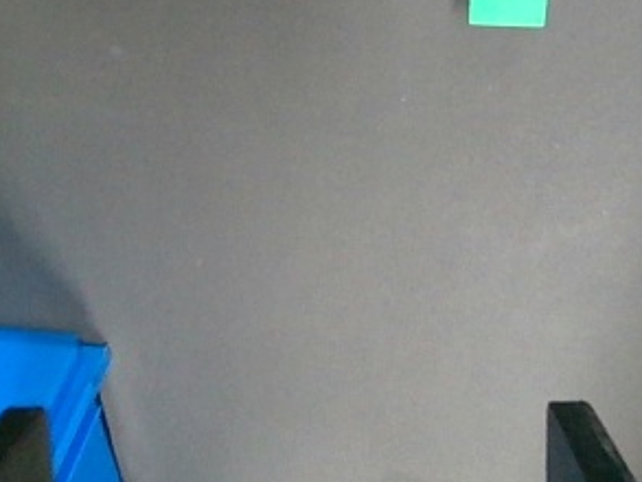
1. Compute the depth of point (x=500, y=88) in camera coordinates.
A) 11.7 inches
B) 26.5 inches
C) 17.6 inches
C
2. What's the straight distance from point (x=226, y=12) over to point (x=356, y=123)?
A) 5.4 inches
B) 3.8 inches
B
3. Checking: how far is point (x=226, y=12) from my camera right now?
A) 67.8 inches
B) 17.4 inches
C) 34.4 inches
D) 133.7 inches
B
4. Please tell me the depth of point (x=616, y=299) as seen from the camera.
A) 2.4 inches
B) 10.2 inches
C) 5.0 inches
D) 20.9 inches
D
5. Point (x=487, y=193): more than 30 inches from the lens or not?
A) No
B) Yes
A
6. Please give distance of point (x=616, y=299) from point (x=487, y=193).
A) 4.5 inches
B) 2.3 inches
A
7. In terms of depth, which comes first from the camera: point (x=299, y=325) or point (x=356, y=123)?
A) point (x=299, y=325)
B) point (x=356, y=123)
B
